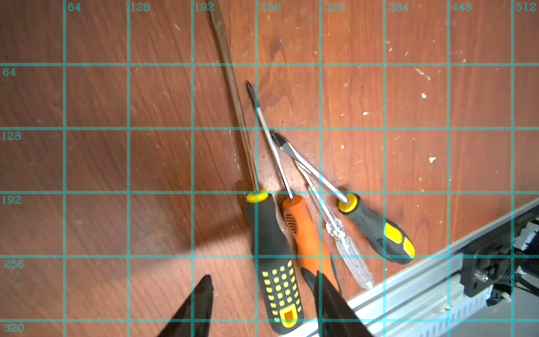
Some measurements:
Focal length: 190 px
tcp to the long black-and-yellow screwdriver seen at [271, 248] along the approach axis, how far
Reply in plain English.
I'd say 24 mm.
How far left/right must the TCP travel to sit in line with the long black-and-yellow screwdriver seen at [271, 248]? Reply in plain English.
Close to 5 mm to the right.
